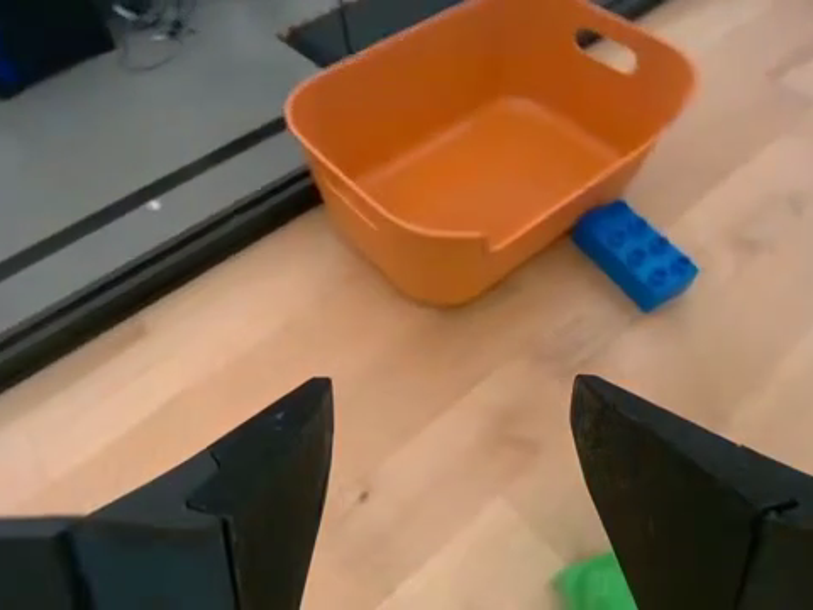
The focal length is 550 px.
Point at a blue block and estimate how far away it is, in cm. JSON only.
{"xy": [636, 255], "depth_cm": 30.0}
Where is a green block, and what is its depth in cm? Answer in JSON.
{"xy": [590, 583], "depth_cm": 20.5}
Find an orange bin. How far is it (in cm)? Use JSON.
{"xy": [476, 133], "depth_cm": 38.7}
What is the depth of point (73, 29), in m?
2.02
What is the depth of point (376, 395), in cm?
28.2
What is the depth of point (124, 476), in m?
0.26
